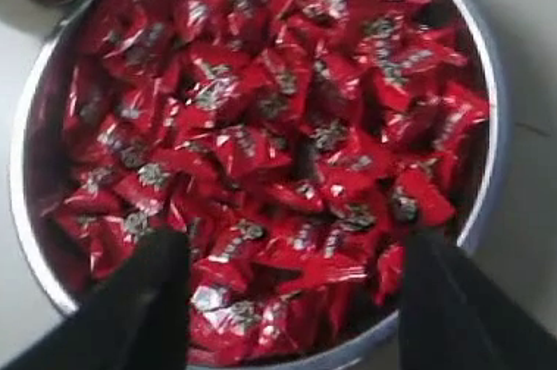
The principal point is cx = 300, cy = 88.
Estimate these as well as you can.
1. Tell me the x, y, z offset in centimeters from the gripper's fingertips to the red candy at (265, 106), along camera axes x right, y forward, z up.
[-1.6, 22.4, 2.3]
